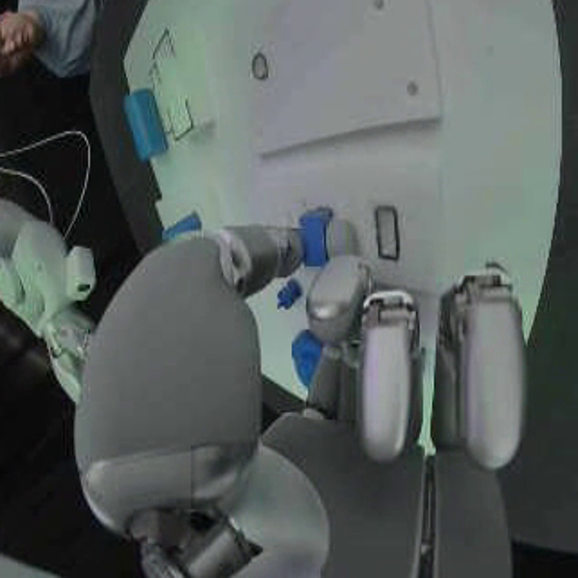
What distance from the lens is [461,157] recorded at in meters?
0.085

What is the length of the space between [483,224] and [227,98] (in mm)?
172

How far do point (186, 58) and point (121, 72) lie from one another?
237 mm

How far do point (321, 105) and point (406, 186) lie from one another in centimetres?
5.3

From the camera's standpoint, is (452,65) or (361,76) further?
(361,76)

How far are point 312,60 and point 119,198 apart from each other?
2.053 ft

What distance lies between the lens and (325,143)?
12.6 cm

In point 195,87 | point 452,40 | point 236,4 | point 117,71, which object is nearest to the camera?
point 452,40

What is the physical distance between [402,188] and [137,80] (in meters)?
0.312

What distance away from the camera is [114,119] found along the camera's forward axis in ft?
1.137

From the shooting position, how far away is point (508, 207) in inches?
3.11

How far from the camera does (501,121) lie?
6.7 cm

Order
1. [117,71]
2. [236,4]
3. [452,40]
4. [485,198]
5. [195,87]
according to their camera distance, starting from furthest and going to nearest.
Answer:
[117,71], [195,87], [236,4], [485,198], [452,40]

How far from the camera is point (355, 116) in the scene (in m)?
0.102

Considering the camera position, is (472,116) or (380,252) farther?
(380,252)

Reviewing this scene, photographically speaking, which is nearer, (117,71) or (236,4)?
(236,4)

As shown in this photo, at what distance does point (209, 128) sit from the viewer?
0.590 ft

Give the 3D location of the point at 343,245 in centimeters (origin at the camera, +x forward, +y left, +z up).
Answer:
(12.8, -2.9, 1.9)

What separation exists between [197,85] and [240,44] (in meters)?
0.050

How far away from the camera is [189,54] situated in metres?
0.143

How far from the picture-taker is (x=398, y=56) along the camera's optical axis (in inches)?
3.05

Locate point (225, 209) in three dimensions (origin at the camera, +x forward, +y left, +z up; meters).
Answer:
(0.213, 0.057, 0.057)

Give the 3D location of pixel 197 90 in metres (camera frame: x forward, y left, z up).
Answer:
(0.156, 0.071, 0.120)
